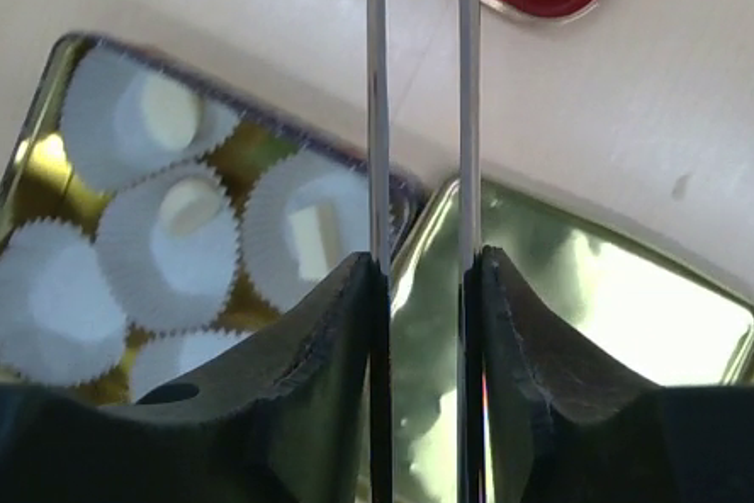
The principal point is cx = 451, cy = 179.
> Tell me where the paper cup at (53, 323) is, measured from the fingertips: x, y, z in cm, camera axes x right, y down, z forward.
[-18.9, 5.1, 17.5]
